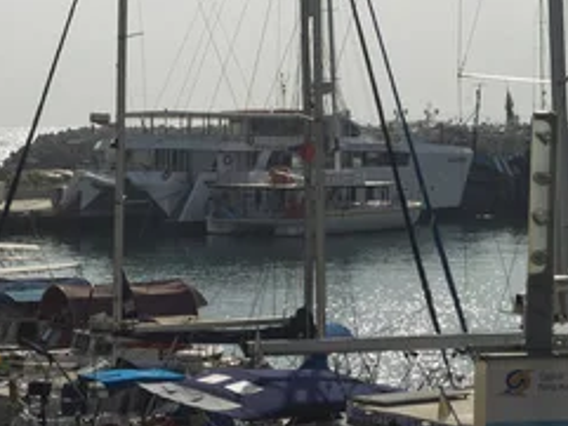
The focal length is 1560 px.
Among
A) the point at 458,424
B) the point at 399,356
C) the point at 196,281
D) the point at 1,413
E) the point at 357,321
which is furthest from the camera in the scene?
the point at 196,281

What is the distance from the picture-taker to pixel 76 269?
6142 cm

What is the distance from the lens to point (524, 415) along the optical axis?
32.5 feet

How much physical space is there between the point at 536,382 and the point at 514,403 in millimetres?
192

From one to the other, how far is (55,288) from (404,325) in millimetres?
21585

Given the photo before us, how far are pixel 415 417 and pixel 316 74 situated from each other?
40.7ft

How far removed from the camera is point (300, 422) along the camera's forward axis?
2441 centimetres

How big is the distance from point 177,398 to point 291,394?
176cm

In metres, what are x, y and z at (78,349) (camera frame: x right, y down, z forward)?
(-4.72, 3.15, 36.13)

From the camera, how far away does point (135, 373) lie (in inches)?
1081

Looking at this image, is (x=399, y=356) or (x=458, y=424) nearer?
(x=458, y=424)

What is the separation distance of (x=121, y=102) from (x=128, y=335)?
6.06 meters

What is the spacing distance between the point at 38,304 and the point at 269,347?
1864 centimetres

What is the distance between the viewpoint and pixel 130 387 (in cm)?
2766

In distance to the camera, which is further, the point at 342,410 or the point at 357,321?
the point at 357,321

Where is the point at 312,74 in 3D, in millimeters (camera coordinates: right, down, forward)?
(594, -2911, 32757)

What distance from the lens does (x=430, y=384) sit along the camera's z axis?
30283mm

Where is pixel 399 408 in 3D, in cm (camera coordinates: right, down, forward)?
(159, 269, 2149)

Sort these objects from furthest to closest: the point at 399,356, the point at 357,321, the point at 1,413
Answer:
1. the point at 357,321
2. the point at 399,356
3. the point at 1,413

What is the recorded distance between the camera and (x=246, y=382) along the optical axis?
24.2m

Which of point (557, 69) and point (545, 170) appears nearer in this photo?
point (545, 170)

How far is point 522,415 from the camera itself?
990cm

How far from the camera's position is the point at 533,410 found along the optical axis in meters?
9.90
